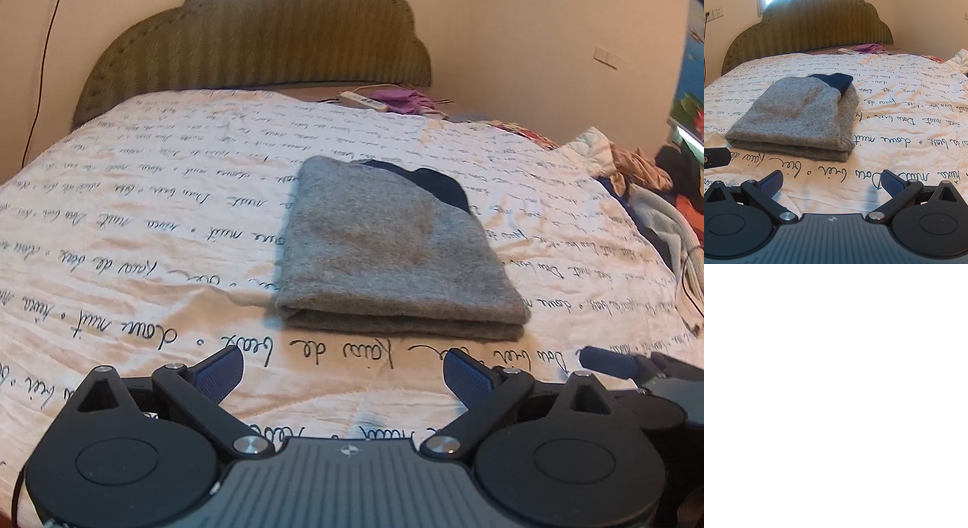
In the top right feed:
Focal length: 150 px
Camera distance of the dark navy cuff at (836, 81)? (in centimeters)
31.6cm from the camera.

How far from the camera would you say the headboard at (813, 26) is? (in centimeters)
Roughly 109.3cm from the viewpoint.

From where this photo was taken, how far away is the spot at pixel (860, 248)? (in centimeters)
About 3.9cm.

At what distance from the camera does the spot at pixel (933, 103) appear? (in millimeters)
Approximately 312mm.

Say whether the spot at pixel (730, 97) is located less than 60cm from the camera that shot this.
yes

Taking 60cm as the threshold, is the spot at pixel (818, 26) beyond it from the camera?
yes

